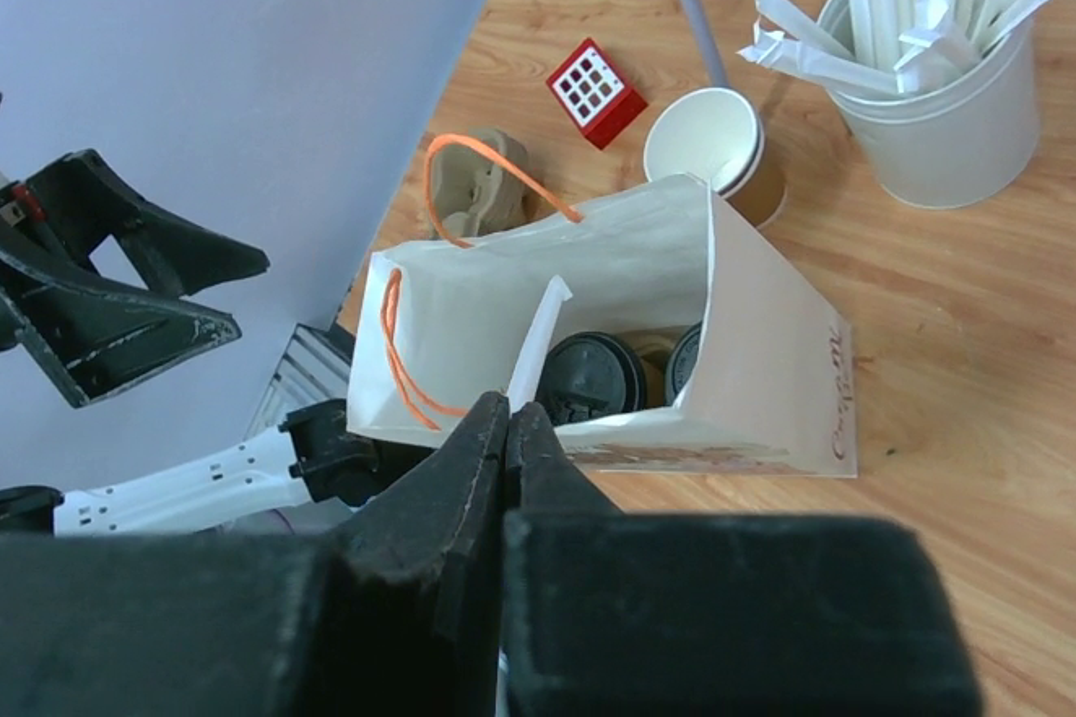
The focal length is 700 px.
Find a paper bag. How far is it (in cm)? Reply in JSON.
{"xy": [663, 262], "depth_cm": 41.5}
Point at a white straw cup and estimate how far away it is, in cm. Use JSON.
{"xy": [950, 140], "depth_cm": 40.5}
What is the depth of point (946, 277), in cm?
47.9
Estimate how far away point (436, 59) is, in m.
0.924
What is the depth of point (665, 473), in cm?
56.7
